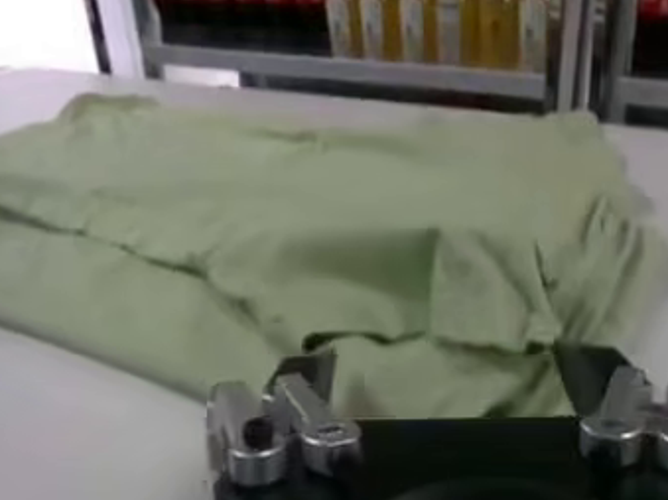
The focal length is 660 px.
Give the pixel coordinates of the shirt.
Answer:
(290, 237)

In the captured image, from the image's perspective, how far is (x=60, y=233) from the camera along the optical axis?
448 millimetres

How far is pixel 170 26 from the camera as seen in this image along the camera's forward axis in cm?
141.4

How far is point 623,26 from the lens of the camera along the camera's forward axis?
36.41 inches

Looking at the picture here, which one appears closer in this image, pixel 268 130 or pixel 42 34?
pixel 268 130

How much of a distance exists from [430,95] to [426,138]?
30.17 inches

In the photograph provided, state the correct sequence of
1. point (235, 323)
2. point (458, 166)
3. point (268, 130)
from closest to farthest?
point (235, 323) → point (458, 166) → point (268, 130)

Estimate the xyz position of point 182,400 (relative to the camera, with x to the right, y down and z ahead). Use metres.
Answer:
(-0.063, 0.064, 0.294)

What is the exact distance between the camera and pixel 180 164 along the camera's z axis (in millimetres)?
545

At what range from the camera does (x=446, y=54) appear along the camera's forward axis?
1094 millimetres

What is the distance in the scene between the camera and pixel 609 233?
36.1 cm

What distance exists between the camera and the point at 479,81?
1058 mm

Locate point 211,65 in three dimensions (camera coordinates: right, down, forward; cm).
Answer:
(-24.4, -37.6, 136.6)

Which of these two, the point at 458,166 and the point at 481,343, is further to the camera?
the point at 458,166

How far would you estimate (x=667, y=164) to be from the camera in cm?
46.9

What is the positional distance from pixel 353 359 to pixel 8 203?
29.2 cm

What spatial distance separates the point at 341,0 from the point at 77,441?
1.031 meters

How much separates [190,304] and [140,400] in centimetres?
7.0
